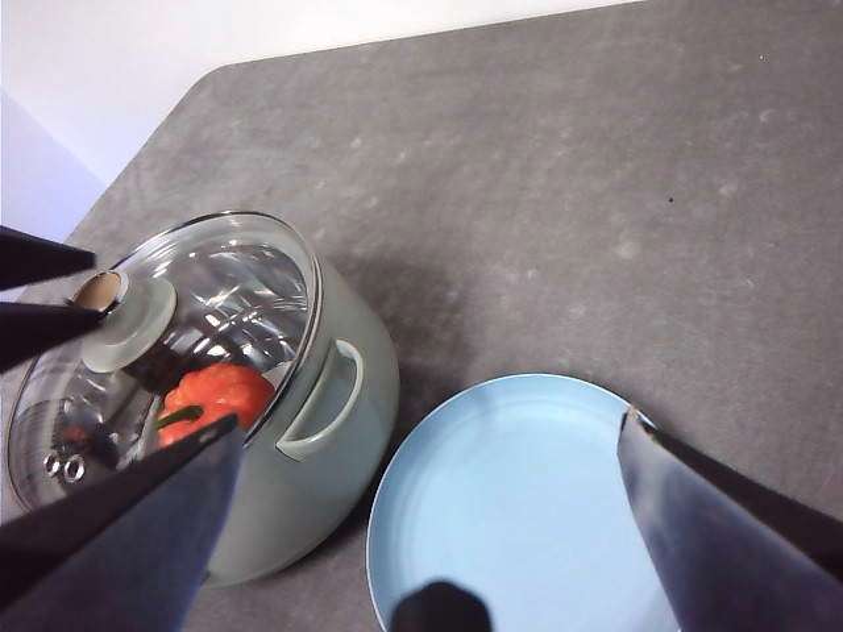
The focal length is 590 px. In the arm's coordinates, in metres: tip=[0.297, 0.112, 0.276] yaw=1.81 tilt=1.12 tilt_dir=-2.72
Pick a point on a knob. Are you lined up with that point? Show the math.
Knob: pixel (132, 323)
Going straight down, the gripper lands: below the picture
Error right in the picture ~ -0.214 m
Error up in the picture ~ 0.155 m
Picture right, in the arm's axes = (cos(yaw), sin(yaw)) = (cos(1.81), sin(1.81)) = (-0.237, 0.972)
Picture up, in the arm's axes = (-sin(yaw), cos(yaw)) = (-0.972, -0.237)
Move = error right * picture right + error up * picture up = -0.214 * (-0.237, 0.972) + 0.155 * (-0.972, -0.237) = (-0.100, -0.245) m
New position = tip + move = (0.297, 0.112) + (-0.100, -0.245) = (0.197, -0.133) m
Distance to move = sqrt((-0.100)**2 + (-0.245)**2) = 0.265 m
Lined up (within 0.02 m)? 0.265 >= 0.02, so no
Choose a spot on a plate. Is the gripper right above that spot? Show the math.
Plate: pixel (514, 502)
Going straight down, the gripper lands: below the picture
Error right in the picture ~ -0.033 m
Error up in the picture ~ 0.093 m
Picture right, in the arm's axes = (cos(yaw), sin(yaw)) = (cos(1.81), sin(1.81)) = (-0.237, 0.972)
Picture up, in the arm's axes = (-sin(yaw), cos(yaw)) = (-0.972, -0.237)
Move = error right * picture right + error up * picture up = -0.033 * (-0.237, 0.972) + 0.093 * (-0.972, -0.237) = (-0.083, -0.054) m
New position = tip + move = (0.297, 0.112) + (-0.083, -0.054) = (0.214, 0.058) m
Distance to move = sqrt((-0.083)**2 + (-0.054)**2) = 0.099 m
Lined up (within 0.02 m)? 0.099 >= 0.02, so no
